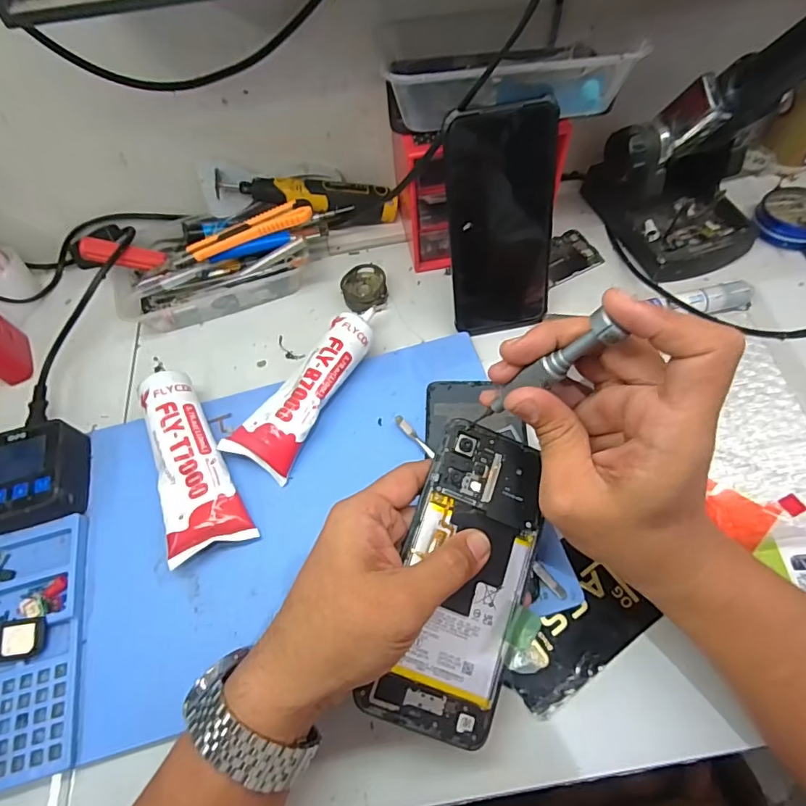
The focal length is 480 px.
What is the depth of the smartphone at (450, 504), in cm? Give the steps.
Edge pixels: (512, 438), (416, 731)
Actual size parallel to the image plane ≈ 17.2 cm
Apparent size = √((512 - 416)² + (731 - 438)²) = 308 px
Depth = focal length × actual size / apparent size = 480 × 17.2 / 308 = 26.8 cm
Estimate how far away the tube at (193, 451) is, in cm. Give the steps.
Edge pixels: (155, 359), (224, 542)
Actual size parallel to the image plane ≈ 14.0 cm
Apparent size = √((224 - 155)² + (542 - 359)²) = 196 px
Depth = focal length × actual size / apparent size = 480 × 14.0 / 196 = 34.3 cm
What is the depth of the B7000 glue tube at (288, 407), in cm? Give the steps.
Edge pixels: (374, 307), (270, 475)
Actual size parallel to the image plane ≈ 15.1 cm
Apparent size = √((374 - 270)² + (475 - 307)²) = 198 px
Depth = focal length × actual size / apparent size = 480 × 15.1 / 198 = 36.6 cm
